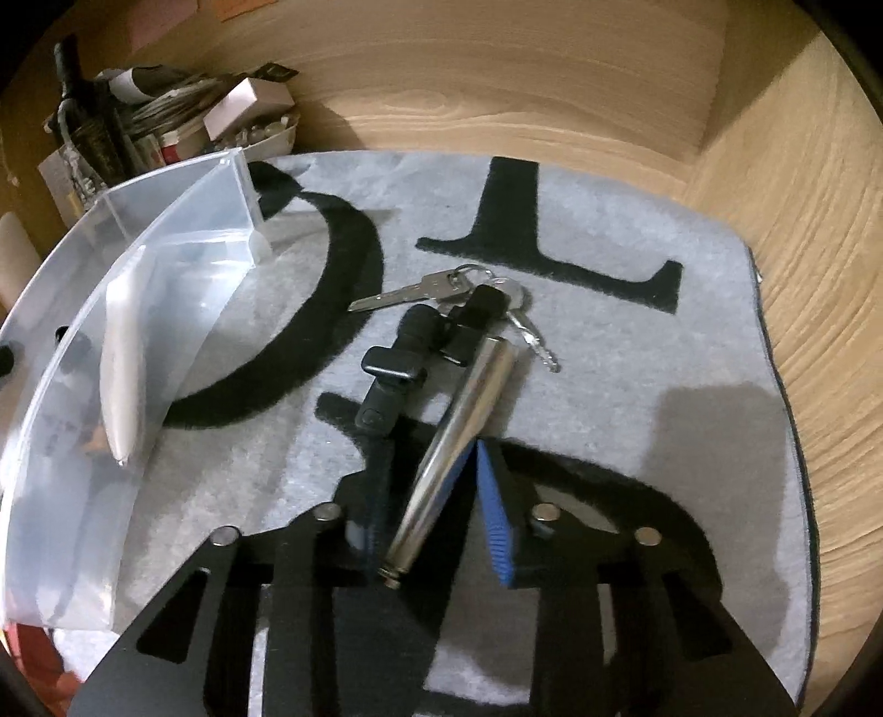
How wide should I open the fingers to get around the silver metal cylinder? About 1.3cm.
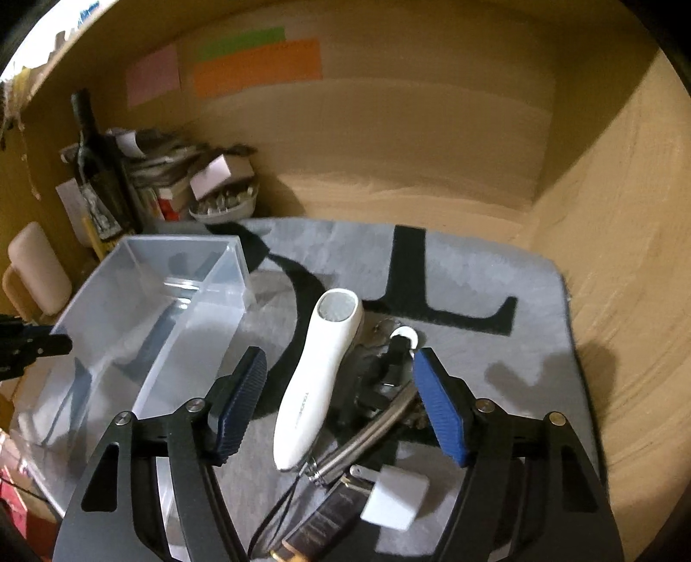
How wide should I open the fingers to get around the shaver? About 3.0cm.
